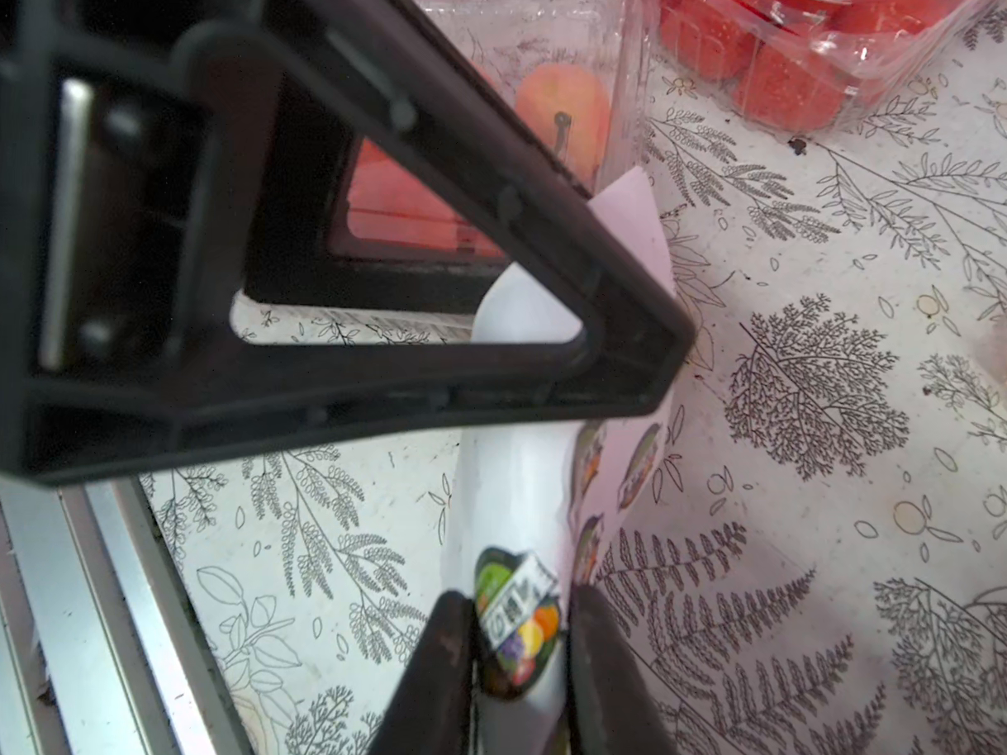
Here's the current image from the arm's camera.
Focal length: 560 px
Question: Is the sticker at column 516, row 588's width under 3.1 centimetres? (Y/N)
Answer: Y.

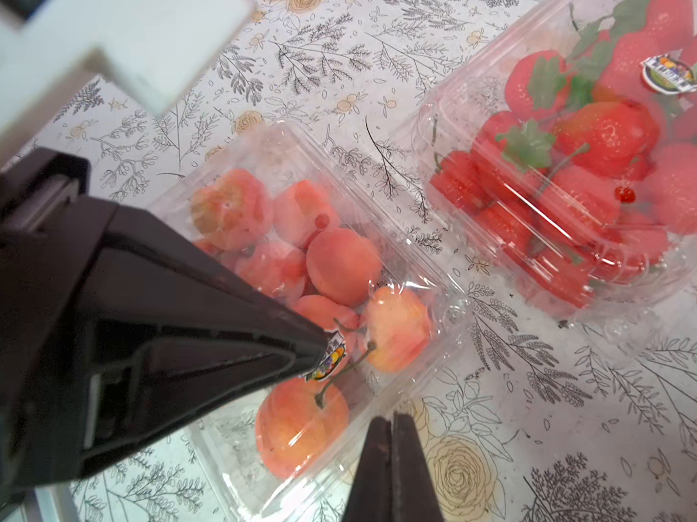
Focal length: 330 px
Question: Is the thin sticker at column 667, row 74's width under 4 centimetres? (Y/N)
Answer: Y.

